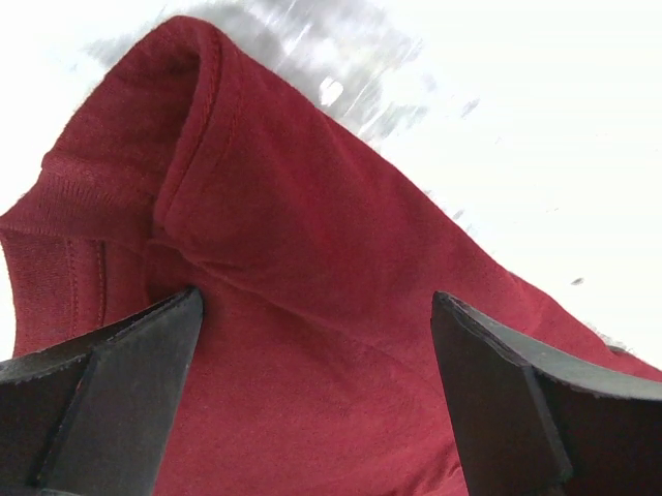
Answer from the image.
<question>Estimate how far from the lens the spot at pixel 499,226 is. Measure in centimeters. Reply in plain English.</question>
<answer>Measured from the camera, the spot at pixel 499,226 is 18.4 centimeters away.</answer>
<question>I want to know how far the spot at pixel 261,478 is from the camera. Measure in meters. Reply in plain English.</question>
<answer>The spot at pixel 261,478 appears at a camera distance of 0.202 meters.</answer>
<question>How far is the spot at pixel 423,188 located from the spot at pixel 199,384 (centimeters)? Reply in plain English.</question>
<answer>A straight line from the spot at pixel 423,188 to the spot at pixel 199,384 would be 12.0 centimeters long.</answer>
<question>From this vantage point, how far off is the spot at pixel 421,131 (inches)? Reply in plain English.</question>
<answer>The camera sees the spot at pixel 421,131 at a depth of 5.9 inches.</answer>
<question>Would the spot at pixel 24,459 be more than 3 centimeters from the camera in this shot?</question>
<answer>yes</answer>
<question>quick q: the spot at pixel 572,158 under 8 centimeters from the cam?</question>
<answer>no</answer>
